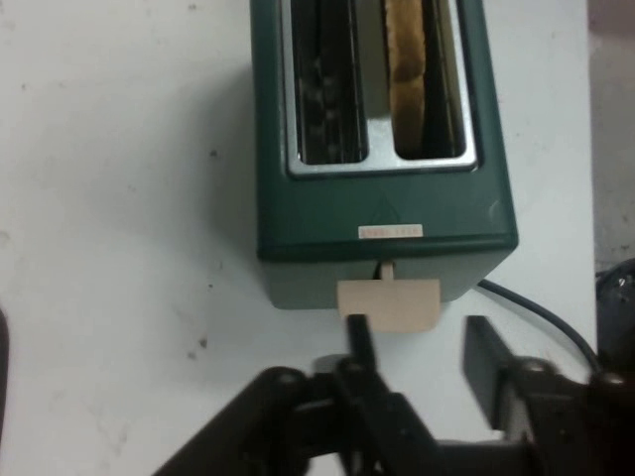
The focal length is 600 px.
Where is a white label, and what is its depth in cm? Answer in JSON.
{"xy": [384, 232], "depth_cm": 29.3}
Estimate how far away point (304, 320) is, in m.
0.445
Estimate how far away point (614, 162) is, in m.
1.278
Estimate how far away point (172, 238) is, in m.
0.463
